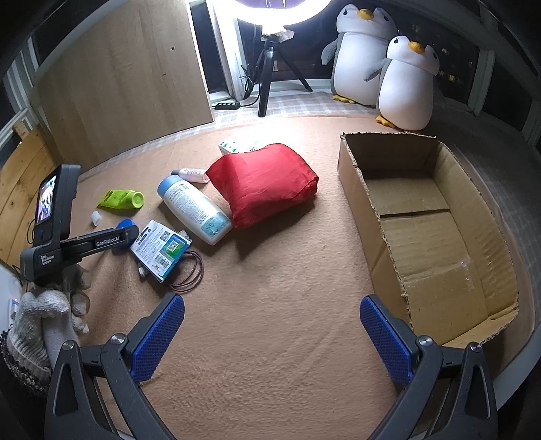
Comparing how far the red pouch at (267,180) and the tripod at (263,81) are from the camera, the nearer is the red pouch.
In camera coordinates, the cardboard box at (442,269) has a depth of 177 mm.
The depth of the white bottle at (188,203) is 244 mm.
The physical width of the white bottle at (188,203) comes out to 44 mm.
